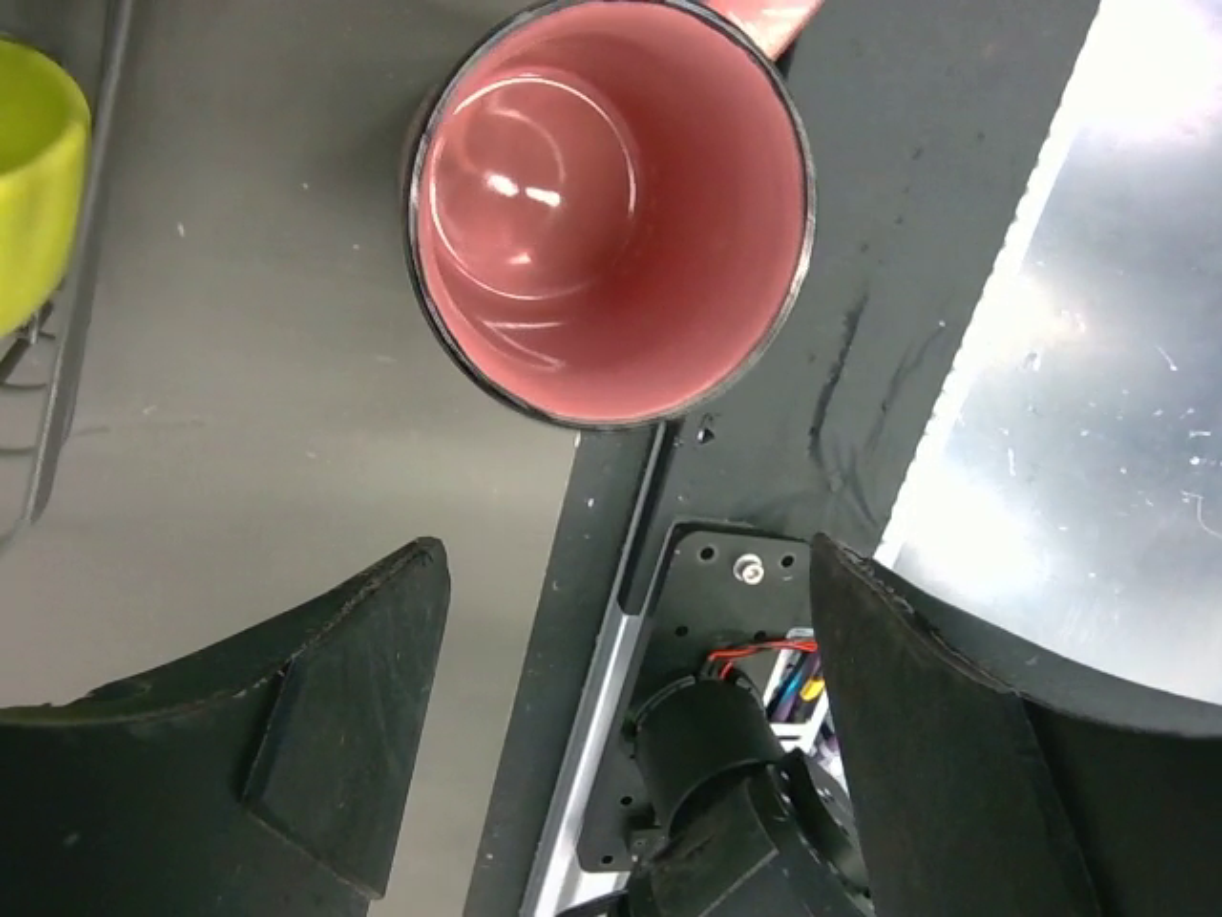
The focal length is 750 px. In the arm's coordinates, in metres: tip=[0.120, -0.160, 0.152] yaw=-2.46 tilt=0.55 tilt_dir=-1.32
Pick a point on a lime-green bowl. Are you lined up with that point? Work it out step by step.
Lime-green bowl: at (44, 109)
Spot straight below the gripper: (534, 374)
Gap right in the image: about -0.108 m
Gap up in the image: about 0.085 m
Image right, in the arm's axes = (cos(yaw), sin(yaw)) = (cos(-2.46), sin(-2.46)) = (-0.777, -0.630)
Image up, in the arm's axes = (-sin(yaw), cos(yaw)) = (0.630, -0.777)
Move = gap right * image right + gap up * image up = -0.108 * (-0.777, -0.630) + 0.085 * (0.630, -0.777) = (0.137, 0.002) m
Goal = tip + move = (0.120, -0.160) + (0.137, 0.002) = (0.257, -0.158) m
Length of the move = sqrt(0.137^2 + 0.002^2) = 0.137 m
Lined up (within 0.02 m)? 0.137 >= 0.02, so no
